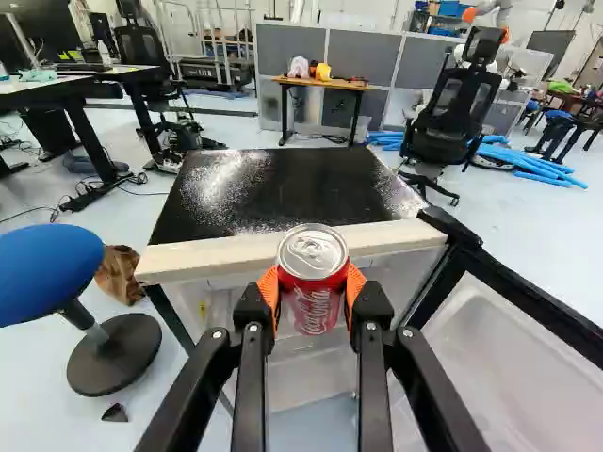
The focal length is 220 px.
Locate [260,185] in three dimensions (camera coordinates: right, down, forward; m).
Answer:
(-0.095, -0.097, 0.431)

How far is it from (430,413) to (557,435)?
1.196 feet

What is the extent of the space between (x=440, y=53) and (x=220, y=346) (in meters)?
3.515

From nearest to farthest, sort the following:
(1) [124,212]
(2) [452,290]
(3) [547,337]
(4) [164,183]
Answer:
(3) [547,337] < (2) [452,290] < (1) [124,212] < (4) [164,183]

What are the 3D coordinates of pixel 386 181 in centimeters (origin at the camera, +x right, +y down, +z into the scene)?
(16.2, -11.6, 47.9)

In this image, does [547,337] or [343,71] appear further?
[343,71]

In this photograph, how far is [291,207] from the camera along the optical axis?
0.382m

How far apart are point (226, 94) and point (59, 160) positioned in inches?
137.61

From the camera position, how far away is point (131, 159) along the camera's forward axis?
2.261 m

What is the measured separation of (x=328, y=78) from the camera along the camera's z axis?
246.3 centimetres

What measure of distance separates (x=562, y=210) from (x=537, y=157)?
3.457 feet

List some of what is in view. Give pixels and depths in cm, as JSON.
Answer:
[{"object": "fridge", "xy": [283, 187], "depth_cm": 42.9}, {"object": "can", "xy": [314, 257], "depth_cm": 16.2}]

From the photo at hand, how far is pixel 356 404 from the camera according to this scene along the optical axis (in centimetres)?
82.7

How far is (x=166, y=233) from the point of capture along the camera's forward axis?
0.315 meters

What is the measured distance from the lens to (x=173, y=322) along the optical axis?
0.336m

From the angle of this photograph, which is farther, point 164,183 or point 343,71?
point 343,71

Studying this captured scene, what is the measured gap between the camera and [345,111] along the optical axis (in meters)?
2.908

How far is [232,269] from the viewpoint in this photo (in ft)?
0.922
